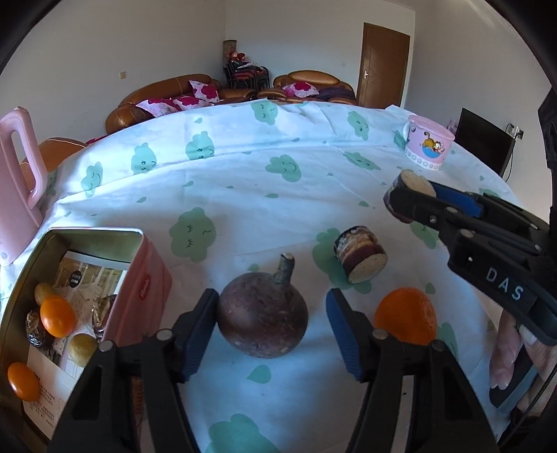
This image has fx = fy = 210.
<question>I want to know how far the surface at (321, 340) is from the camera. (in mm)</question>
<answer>122 millimetres</answer>
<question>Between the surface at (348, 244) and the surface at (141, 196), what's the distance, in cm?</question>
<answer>24.1 centimetres</answer>
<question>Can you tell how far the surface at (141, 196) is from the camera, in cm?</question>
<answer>22.7 centimetres</answer>
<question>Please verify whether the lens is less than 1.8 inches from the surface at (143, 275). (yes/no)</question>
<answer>no</answer>
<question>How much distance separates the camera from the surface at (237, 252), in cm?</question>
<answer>16.9 centimetres</answer>
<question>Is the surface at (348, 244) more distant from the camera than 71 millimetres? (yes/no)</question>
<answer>yes</answer>
